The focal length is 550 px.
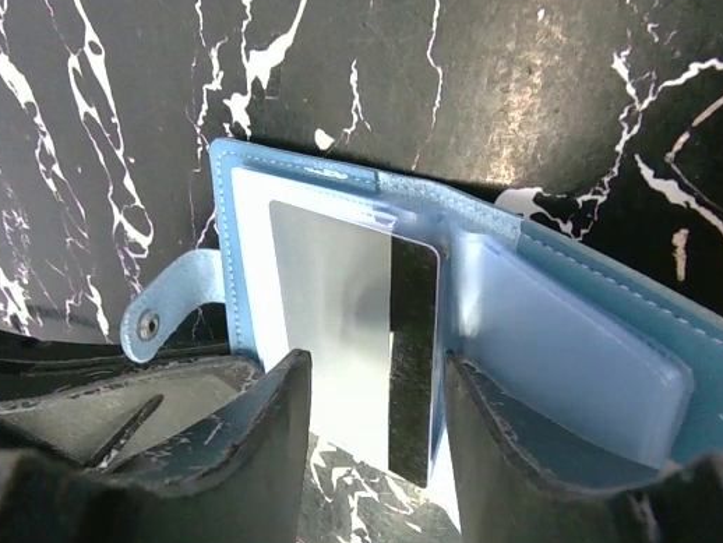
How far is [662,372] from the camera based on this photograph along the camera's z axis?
92 millimetres

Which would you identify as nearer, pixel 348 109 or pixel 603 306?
pixel 603 306

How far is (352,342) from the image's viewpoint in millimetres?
152

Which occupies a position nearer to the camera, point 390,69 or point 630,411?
point 630,411

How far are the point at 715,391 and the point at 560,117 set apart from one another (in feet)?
0.20

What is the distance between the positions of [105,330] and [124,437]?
107 mm

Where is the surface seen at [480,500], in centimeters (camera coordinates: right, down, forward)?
(2.2, 4.2, 9.8)

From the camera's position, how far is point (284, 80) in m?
0.15

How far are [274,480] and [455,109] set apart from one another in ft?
0.28

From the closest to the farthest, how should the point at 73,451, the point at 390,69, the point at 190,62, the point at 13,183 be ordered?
the point at 390,69 → the point at 190,62 → the point at 73,451 → the point at 13,183

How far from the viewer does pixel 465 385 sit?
4.57 inches

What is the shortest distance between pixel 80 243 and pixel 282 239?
146 mm

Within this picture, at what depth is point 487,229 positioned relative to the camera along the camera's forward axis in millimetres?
120

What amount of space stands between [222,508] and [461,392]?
65mm

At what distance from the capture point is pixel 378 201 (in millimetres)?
133

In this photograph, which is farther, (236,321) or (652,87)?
(236,321)

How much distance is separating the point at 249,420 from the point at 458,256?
0.06 metres

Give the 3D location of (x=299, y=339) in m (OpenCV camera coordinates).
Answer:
(-0.019, 0.021, 0.169)

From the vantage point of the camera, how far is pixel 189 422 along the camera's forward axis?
0.20 m

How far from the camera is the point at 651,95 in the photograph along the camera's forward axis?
10.0cm

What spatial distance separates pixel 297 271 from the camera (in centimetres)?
15.8

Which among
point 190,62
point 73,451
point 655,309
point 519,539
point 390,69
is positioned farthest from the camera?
point 73,451

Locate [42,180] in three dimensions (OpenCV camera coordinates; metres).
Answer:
(-0.142, -0.040, 0.251)
